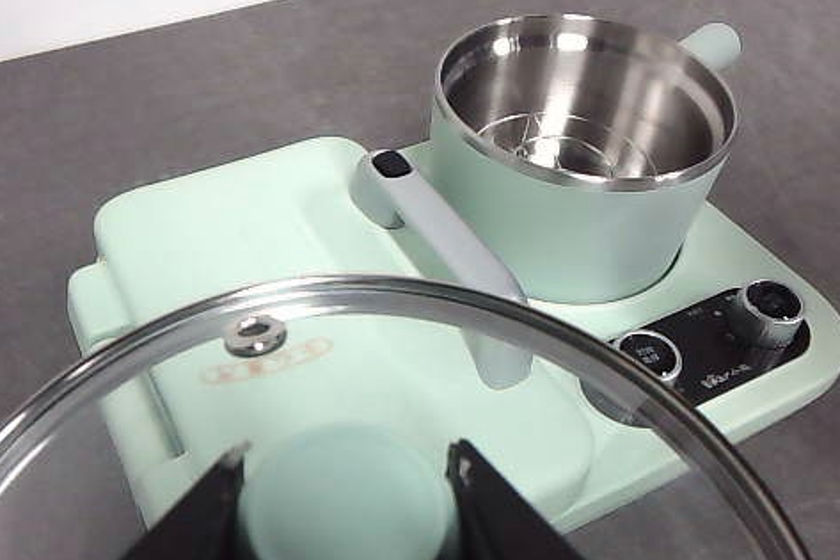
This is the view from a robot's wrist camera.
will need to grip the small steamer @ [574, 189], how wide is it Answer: 0.142 metres
